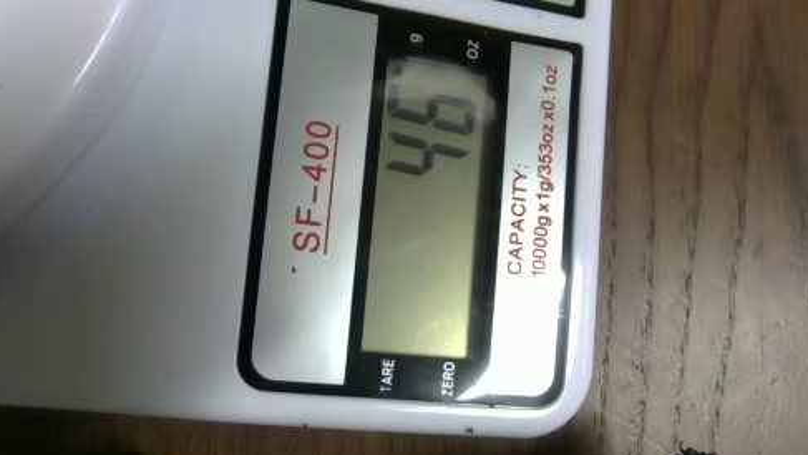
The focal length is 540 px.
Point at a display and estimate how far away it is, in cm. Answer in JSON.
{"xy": [438, 113], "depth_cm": 9.8}
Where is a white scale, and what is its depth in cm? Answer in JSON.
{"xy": [243, 201], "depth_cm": 9.0}
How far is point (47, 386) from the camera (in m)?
0.083
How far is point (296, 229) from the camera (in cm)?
9.1
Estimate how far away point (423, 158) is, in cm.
9.6
